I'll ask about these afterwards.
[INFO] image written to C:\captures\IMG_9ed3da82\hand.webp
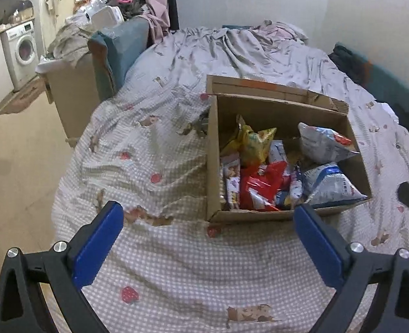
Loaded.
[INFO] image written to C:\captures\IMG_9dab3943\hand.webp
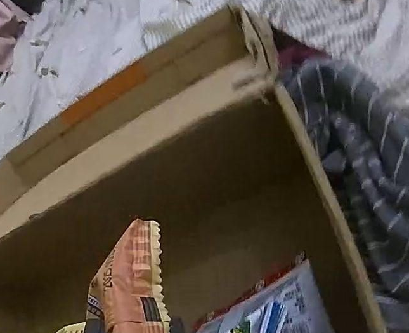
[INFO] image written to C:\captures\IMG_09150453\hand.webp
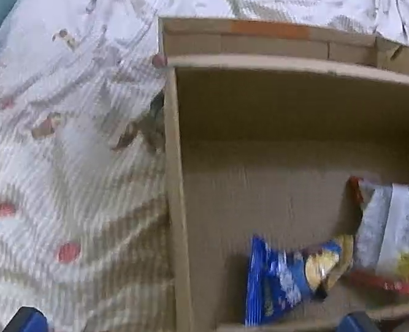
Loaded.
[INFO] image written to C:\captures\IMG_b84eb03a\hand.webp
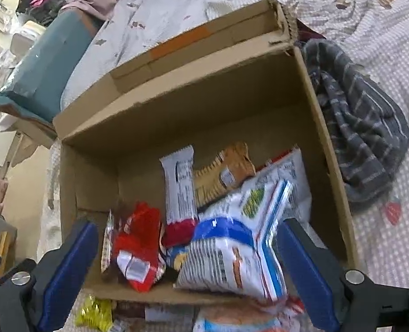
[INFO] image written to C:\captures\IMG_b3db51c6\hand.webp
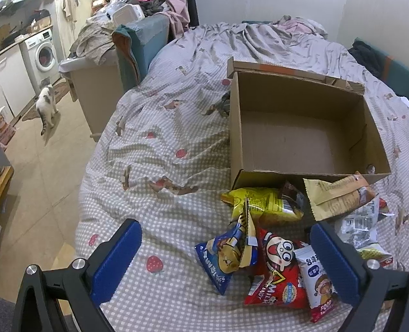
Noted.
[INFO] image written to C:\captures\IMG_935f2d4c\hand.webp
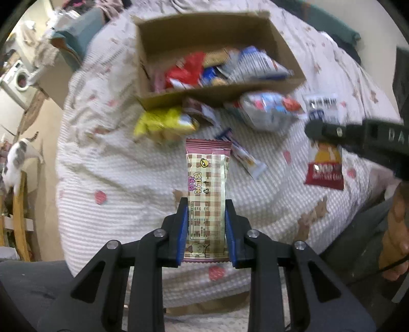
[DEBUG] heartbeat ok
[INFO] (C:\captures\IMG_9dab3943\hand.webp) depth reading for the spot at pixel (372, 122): 24 centimeters.
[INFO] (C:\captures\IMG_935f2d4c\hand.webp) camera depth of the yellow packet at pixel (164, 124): 21 centimeters.
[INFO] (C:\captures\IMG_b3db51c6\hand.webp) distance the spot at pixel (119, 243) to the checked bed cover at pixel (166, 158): 29 centimeters.
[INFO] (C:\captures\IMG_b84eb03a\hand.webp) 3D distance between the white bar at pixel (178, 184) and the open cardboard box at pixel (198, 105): 9 centimeters.
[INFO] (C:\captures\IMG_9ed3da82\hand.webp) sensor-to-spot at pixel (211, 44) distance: 103 centimeters.
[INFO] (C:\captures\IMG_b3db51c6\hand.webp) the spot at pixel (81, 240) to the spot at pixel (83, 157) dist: 109 centimeters.
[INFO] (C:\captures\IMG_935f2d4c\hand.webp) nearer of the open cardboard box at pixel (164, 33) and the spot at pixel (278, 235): The spot at pixel (278, 235).
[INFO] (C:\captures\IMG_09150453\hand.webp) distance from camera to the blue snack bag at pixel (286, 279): 26 centimeters.
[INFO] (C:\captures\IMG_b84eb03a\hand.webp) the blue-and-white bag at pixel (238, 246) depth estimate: 18 centimeters.
